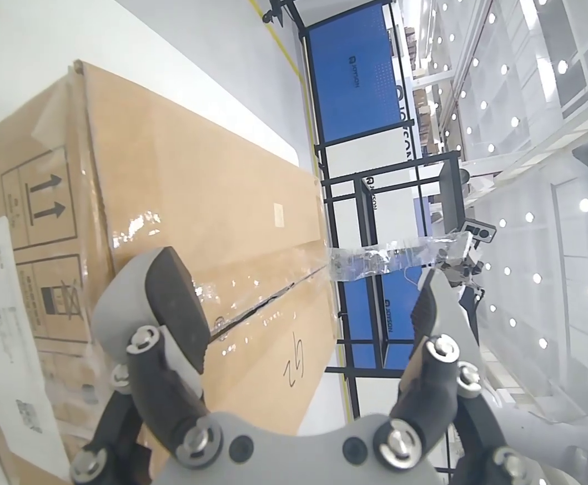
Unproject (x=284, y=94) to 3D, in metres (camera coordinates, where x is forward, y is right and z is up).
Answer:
(2.557, -0.093, 1.382)

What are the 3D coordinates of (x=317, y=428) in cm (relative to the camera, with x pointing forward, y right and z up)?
(220.8, 20.6, -164.5)

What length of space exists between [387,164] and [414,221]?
70.5 centimetres

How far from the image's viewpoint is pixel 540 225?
401.0cm

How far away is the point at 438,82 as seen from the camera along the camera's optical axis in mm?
4657

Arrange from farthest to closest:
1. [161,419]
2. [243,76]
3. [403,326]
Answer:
[403,326] → [243,76] → [161,419]

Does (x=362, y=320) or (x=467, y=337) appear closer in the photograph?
(x=467, y=337)

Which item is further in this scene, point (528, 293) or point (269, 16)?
point (528, 293)

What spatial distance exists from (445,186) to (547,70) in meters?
4.035

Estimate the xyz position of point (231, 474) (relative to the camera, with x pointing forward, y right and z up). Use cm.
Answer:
(5.0, -1.3, -4.8)

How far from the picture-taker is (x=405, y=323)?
283.9cm

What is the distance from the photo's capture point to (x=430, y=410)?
6.0 centimetres

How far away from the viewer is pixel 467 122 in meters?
4.777

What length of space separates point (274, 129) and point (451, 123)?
4.246 m

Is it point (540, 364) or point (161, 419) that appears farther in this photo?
point (540, 364)

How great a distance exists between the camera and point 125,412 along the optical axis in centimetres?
7.1

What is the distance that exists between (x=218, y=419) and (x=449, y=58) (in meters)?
6.055

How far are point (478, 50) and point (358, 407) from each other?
5.667 m

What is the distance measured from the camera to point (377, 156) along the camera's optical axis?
303.5cm

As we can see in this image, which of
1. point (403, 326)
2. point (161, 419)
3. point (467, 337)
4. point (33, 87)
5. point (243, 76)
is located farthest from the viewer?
point (403, 326)

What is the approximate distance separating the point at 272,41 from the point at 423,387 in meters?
3.054

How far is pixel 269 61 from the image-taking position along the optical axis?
2348mm

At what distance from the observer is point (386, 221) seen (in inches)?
117.72
